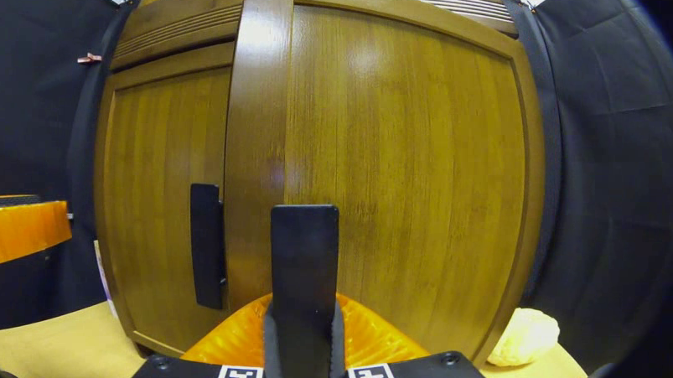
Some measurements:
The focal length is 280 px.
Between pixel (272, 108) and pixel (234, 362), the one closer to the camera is pixel (234, 362).
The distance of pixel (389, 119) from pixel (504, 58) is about 14.0 cm.
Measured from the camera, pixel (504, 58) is 17.2 cm away.
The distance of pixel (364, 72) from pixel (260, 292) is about 16.2 cm.
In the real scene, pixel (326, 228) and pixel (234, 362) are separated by 7.2 cm, point to point.
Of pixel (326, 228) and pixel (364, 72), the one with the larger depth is pixel (364, 72).
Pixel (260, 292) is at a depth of 14.1 cm.
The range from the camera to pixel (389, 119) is 15.5 cm.
